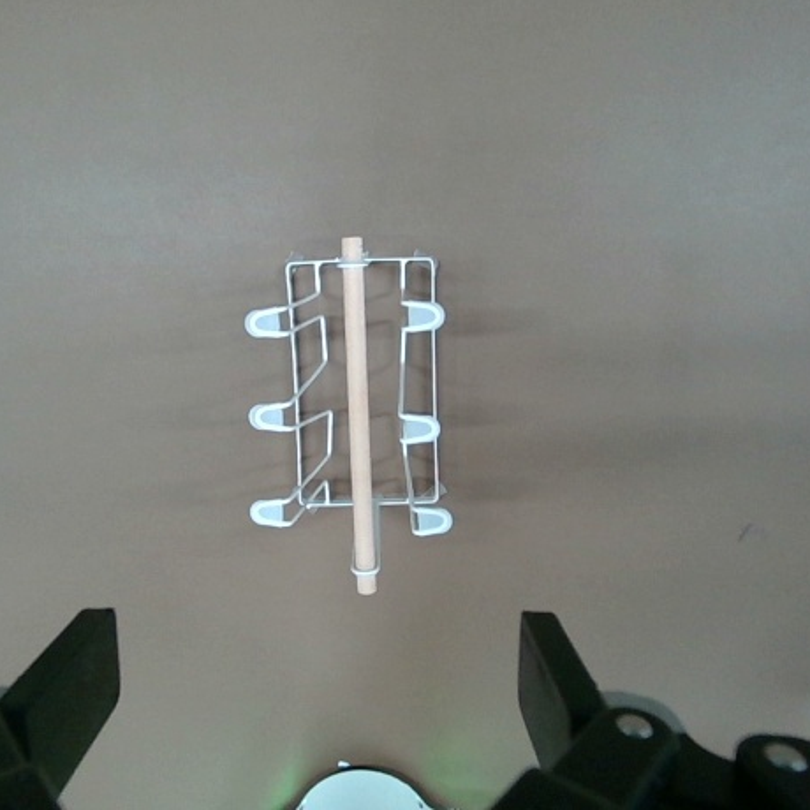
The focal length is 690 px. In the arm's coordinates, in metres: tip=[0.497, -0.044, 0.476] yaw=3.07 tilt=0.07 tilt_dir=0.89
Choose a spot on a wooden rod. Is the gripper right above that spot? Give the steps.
Wooden rod: at (365, 555)
Going straight down, the gripper lands at: (364, 421)
Offset right in the image ≈ -0.001 m
Offset up in the image ≈ -0.095 m
Image right, in the arm's axes = (cos(yaw), sin(yaw)) = (cos(3.07), sin(3.07)) = (-0.997, 0.072)
Image up, in the arm's axes = (-sin(yaw), cos(yaw)) = (-0.072, -0.997)
Move = offset right * image right + offset up * image up = -0.001 * (-0.997, 0.072) + (-0.095) * (-0.072, -0.997) = (0.008, 0.095) m
Target = tip + move = (0.497, -0.044) + (0.008, 0.095) = (0.505, 0.051) m
Distance to move = sqrt(0.008^2 + 0.095^2) = 0.095 m
Lined up (within 0.02 m)? 0.095 >= 0.02, so no
